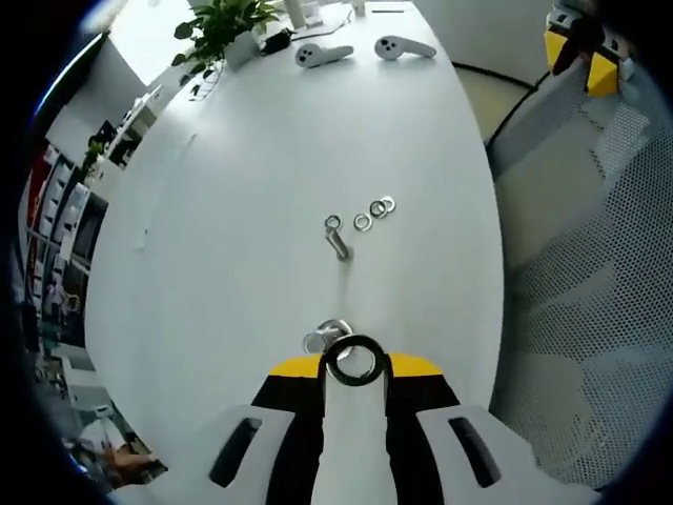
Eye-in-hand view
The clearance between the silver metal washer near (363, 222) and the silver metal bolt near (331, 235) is 2.8 centimeters.
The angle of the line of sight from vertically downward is 22°.
